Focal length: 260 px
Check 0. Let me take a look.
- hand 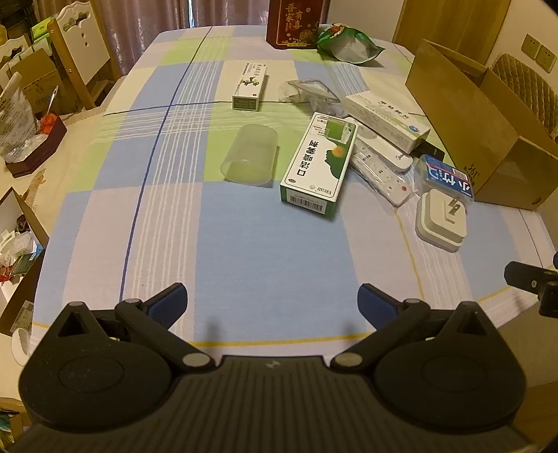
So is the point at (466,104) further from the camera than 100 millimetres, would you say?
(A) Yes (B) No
A
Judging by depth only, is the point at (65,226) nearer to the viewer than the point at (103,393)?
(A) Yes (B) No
B
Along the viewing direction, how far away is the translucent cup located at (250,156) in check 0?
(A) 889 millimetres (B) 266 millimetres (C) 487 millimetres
B
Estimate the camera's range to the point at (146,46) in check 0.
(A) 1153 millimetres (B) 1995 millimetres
A
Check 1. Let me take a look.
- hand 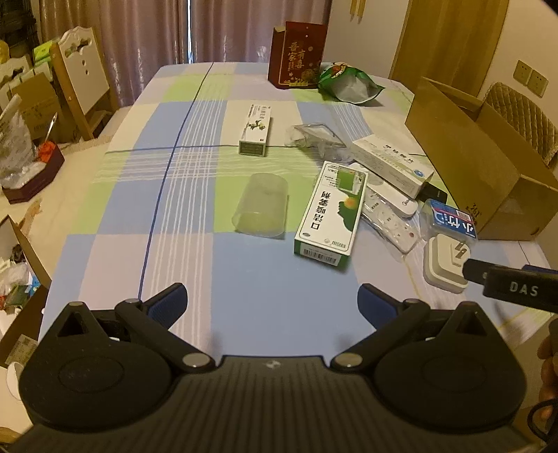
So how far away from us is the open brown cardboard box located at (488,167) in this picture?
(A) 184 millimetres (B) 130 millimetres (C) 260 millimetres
C
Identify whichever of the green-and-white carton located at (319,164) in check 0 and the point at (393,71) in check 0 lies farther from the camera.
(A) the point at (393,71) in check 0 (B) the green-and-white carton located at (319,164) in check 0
A
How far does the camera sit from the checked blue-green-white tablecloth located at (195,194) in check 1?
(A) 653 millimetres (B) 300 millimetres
B
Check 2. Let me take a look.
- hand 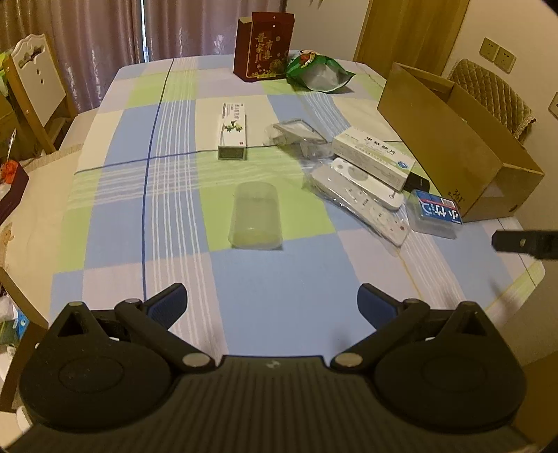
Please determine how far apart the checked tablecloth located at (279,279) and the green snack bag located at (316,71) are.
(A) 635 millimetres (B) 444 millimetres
B
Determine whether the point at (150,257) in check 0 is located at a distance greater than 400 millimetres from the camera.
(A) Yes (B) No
B
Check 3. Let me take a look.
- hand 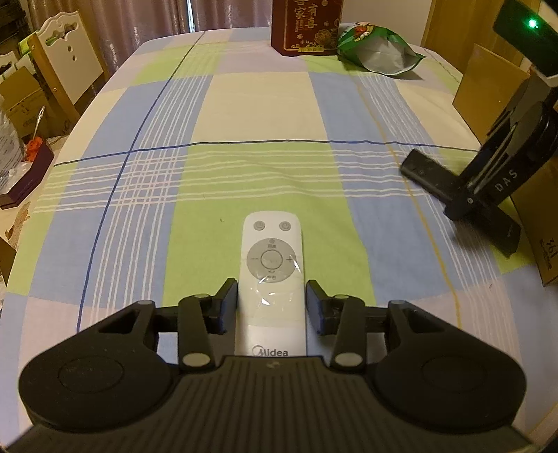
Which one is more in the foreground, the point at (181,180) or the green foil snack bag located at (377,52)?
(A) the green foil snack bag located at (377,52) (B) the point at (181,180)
B
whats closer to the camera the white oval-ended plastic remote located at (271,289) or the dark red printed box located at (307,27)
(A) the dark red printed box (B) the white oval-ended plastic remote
B
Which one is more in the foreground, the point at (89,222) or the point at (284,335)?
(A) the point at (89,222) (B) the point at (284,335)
B
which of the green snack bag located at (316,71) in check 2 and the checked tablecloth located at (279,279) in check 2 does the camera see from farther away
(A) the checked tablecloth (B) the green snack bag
B
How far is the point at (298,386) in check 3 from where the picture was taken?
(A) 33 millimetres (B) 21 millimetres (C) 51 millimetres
C
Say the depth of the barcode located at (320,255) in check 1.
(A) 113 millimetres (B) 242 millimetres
B
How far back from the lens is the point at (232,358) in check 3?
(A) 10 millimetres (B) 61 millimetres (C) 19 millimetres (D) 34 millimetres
B
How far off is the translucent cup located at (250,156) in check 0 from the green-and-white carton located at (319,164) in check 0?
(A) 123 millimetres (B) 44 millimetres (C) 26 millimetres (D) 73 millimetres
D
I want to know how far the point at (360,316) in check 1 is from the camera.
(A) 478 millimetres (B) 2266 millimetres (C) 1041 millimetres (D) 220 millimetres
D
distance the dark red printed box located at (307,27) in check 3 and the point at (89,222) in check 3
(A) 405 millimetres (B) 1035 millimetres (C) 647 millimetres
A
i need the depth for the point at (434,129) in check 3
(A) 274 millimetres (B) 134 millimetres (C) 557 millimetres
A
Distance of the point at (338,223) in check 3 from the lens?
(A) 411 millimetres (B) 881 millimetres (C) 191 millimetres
C
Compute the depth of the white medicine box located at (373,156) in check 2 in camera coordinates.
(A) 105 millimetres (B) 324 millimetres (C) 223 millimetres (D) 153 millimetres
B
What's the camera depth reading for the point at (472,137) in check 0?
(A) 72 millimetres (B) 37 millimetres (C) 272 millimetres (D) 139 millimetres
C
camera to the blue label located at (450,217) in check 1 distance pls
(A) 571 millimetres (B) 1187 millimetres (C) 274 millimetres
C
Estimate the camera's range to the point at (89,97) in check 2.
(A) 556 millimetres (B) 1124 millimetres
B
